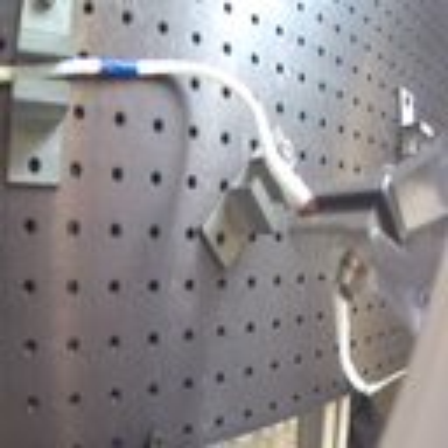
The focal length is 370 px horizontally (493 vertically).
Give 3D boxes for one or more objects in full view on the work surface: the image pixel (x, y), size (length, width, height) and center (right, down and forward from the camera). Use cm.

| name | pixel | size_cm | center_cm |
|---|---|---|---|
| gray bracket | [246, 211] | [5.5, 3.1, 2.8] | [1.5, -0.5, 23.9] |

